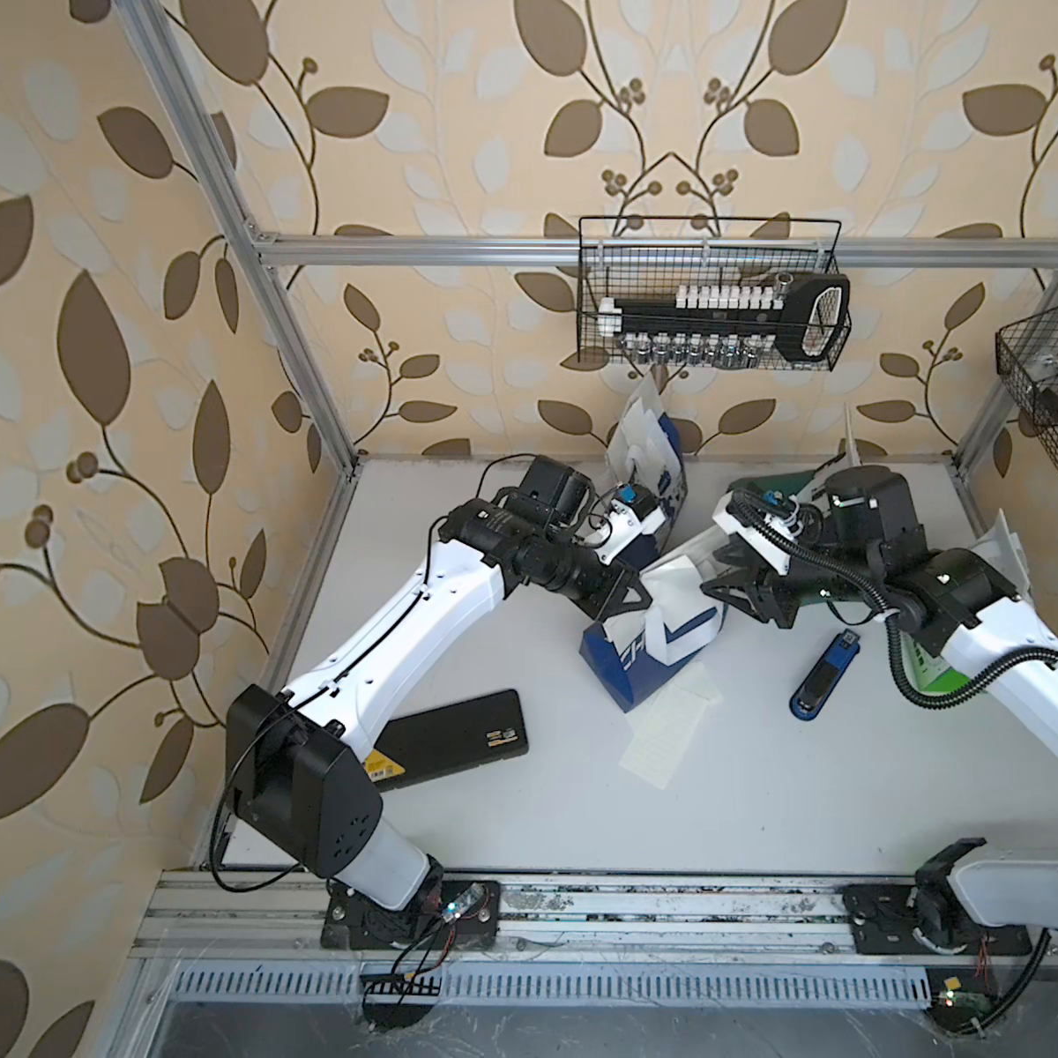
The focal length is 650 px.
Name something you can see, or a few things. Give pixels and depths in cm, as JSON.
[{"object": "large blue white tote bag", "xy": [644, 435], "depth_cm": 100.8}, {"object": "blue stapler", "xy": [817, 687], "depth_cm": 93.9}, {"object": "black socket tool set", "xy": [797, 316], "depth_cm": 85.3}]
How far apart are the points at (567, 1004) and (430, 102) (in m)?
1.07
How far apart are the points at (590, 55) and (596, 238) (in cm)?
22.1
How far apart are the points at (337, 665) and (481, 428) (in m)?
0.80
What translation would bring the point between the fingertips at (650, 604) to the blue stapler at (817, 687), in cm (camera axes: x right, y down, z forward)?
25.2, 14.2, 17.5
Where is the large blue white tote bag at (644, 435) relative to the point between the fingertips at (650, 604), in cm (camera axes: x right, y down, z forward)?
0.5, -23.2, 24.3
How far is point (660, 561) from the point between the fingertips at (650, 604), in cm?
5.5
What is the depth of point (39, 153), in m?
0.62
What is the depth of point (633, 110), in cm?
81.1
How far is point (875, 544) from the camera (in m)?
0.56
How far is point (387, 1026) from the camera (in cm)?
68.6
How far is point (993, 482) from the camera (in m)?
1.21
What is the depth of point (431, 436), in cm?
123.5
